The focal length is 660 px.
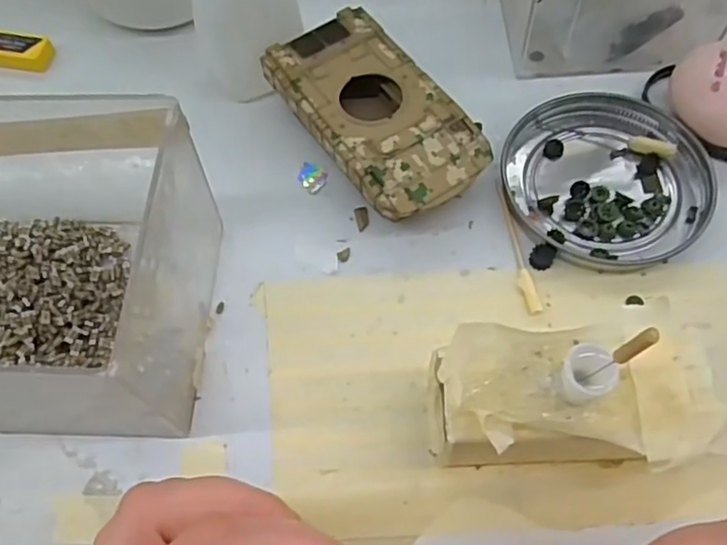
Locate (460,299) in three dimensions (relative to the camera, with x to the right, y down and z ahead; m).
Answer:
(0.036, 0.010, 0.241)

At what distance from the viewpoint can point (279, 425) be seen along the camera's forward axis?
223 millimetres

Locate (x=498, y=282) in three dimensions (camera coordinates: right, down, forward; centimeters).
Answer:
(5.0, 0.4, 24.3)

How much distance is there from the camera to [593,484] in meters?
0.208

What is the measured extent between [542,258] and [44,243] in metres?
0.188

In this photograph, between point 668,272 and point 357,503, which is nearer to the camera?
point 357,503

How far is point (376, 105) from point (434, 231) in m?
0.063

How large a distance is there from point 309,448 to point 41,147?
0.134 m

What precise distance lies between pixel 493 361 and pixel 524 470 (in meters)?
0.044

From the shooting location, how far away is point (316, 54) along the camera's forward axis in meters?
0.267

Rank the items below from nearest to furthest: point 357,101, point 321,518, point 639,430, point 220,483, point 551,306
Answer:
1. point 220,483
2. point 639,430
3. point 321,518
4. point 551,306
5. point 357,101

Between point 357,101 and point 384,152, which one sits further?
point 357,101

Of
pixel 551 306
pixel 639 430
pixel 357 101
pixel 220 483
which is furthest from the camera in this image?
pixel 357 101

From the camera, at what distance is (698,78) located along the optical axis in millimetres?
259

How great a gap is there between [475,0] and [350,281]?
16.1 cm

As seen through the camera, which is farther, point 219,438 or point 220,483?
point 219,438

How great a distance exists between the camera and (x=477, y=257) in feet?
0.817

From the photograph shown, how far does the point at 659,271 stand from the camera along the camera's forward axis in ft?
0.797

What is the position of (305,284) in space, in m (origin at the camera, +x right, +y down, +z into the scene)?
(-0.022, 0.005, 0.247)

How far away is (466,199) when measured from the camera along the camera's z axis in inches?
10.23

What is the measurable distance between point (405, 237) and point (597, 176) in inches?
5.26

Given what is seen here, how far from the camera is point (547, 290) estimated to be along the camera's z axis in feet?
0.791

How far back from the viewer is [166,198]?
0.193 metres
